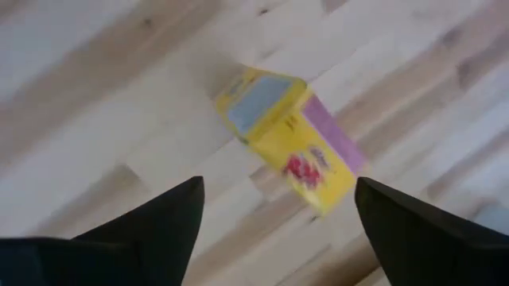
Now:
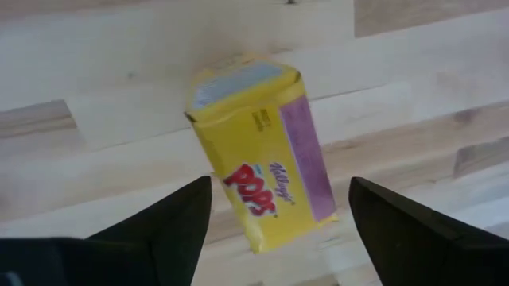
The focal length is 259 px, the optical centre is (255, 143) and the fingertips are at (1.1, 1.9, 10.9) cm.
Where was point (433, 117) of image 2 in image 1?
[423, 48]
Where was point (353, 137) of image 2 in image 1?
[358, 96]
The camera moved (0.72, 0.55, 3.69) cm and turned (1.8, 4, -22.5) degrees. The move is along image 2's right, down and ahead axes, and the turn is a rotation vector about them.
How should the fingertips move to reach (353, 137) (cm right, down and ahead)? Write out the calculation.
Match in image 1: (358, 96)
Lens distortion: small
With the camera's turn undone = (358, 96) rotated by (-1.8, -4, 22.5) degrees = (346, 143)
Parallax in x = 346 − 353 = -7 px, too small to triangulate
Estimated depth ≈ 24.4 cm
Right of the camera = (x − centre x) × depth / focal length = (353 − 255) × 24.4 / 259 = 9.2 cm
Down from the camera = (y − centre y) × depth / focal length = (137 − 143) × 24.4 / 259 = -0.6 cm
Offset = (right, down, depth) − fingertips = (9.2, -0.6, 24.4) − (1.1, 1.9, 10.9) = (8.1, -2.5, 13.5) cm
Is that point where the fingertips would close? no
